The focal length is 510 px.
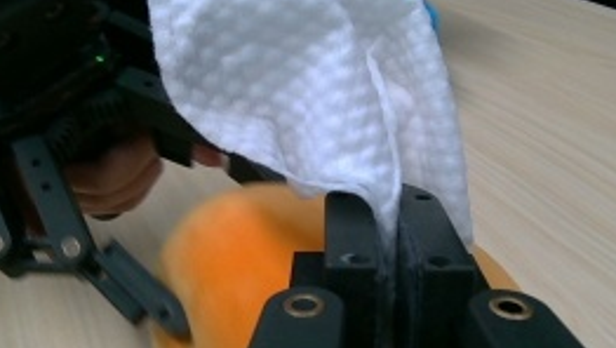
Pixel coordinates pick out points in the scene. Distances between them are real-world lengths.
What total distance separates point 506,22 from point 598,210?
269 mm

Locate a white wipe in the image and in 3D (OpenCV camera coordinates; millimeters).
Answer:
(299,55), at (-1, -23, 98)

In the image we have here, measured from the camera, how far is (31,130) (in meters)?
0.179

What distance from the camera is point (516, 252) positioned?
27.0cm

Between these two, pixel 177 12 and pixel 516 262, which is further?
pixel 516 262

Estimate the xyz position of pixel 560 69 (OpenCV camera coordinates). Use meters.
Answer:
(0.210, -0.087, 0.418)

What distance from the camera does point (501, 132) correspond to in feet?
1.164

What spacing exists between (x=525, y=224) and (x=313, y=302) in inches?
9.81

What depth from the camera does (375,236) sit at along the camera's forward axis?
8.1 cm

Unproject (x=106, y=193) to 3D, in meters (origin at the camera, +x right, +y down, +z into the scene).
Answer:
(-0.084, 0.009, 0.218)

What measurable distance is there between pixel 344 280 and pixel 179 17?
5.8cm

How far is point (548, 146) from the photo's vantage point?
338 millimetres

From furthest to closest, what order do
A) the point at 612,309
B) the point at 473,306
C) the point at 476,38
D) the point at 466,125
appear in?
the point at 476,38 → the point at 466,125 → the point at 612,309 → the point at 473,306

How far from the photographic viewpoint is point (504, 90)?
39.9 centimetres

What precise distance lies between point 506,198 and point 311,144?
238mm

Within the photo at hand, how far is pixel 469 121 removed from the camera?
370mm

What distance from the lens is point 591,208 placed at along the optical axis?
291 mm

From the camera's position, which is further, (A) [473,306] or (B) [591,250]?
(B) [591,250]
